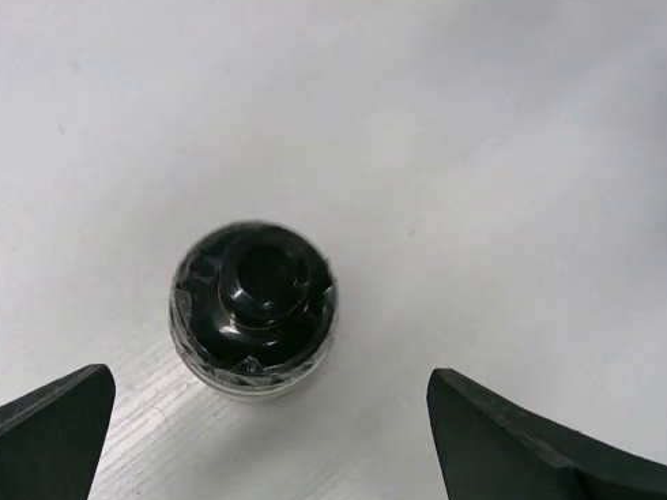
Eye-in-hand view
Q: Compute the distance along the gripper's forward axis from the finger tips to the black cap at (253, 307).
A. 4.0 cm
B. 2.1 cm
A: B. 2.1 cm
